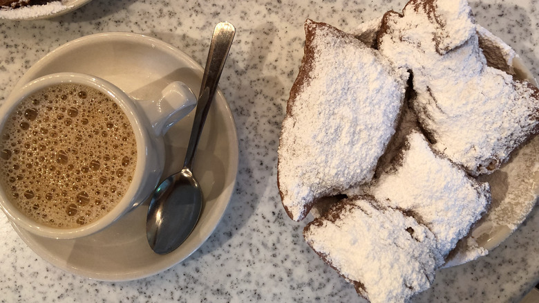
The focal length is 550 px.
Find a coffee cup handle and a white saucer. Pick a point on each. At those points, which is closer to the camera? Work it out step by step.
Coffee cup handle: pixel (169, 106), depth ≈ 29.9 cm
White saucer: pixel (209, 163), depth ≈ 34.5 cm
Depths: 29.9 < 34.5
Answer: coffee cup handle
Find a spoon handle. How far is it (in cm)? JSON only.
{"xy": [209, 83], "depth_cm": 32.4}
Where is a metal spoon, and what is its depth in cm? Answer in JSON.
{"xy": [183, 184], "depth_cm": 33.9}
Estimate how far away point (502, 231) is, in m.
0.313
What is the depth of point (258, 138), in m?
0.367
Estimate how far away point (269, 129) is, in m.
0.367
